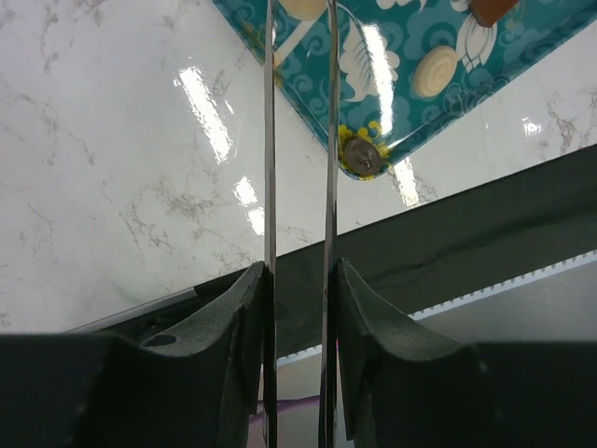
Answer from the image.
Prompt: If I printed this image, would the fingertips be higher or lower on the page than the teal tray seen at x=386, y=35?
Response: In the image, the fingertips appear lower than the teal tray seen at x=386, y=35.

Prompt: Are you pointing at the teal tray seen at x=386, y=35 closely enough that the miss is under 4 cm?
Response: No.

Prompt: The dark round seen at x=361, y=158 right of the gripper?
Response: Yes.

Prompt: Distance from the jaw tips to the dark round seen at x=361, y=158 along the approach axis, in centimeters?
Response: Roughly 14.3 cm ahead of the tips.

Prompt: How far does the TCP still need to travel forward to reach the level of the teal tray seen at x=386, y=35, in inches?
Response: 7.7 in forward.

